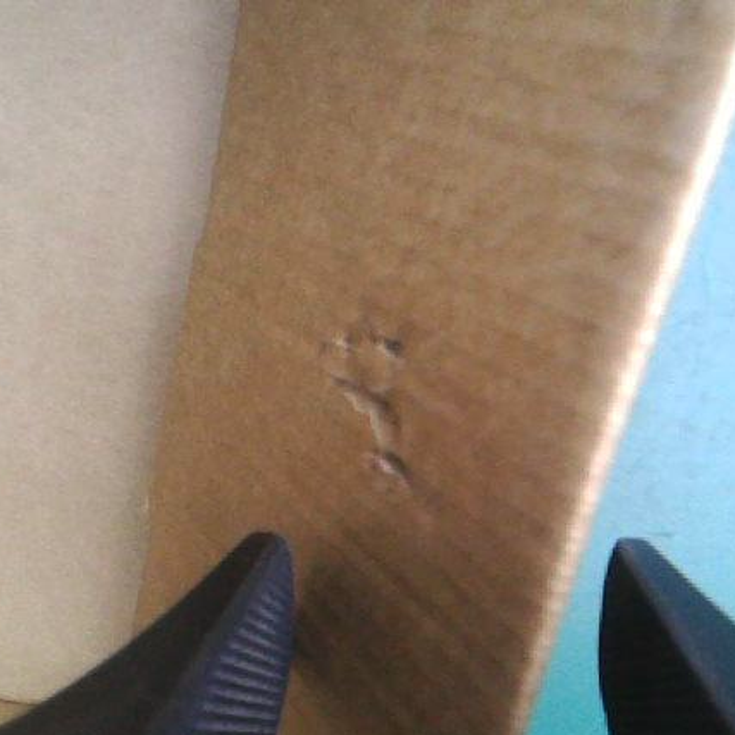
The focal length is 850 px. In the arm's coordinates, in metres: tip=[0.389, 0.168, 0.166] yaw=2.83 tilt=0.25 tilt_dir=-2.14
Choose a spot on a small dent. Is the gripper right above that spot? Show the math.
Small dent: pixel (369, 396)
Where the gripper would land: (448, 596)
Error right in the picture ≈ -0.011 m
Error up in the picture ≈ 0.029 m
Picture right, in the arm's axes = (cos(yaw), sin(yaw)) = (cos(2.83), sin(2.83)) = (-0.952, 0.307)
Picture up, in the arm's axes = (-sin(yaw), cos(yaw)) = (-0.307, -0.952)
Move = error right × picture right + error up × picture up = -0.011 × (-0.952, 0.307) + 0.029 × (-0.307, -0.952) = (0.002, -0.031) m
Goal = tip + move = (0.389, 0.168) + (0.002, -0.031) = (0.391, 0.137) m
Length of the move = √(0.002² + (-0.031)²) = 0.031 m
Lined up (within 0.02 m)? 0.031 ≥ 0.02, so no
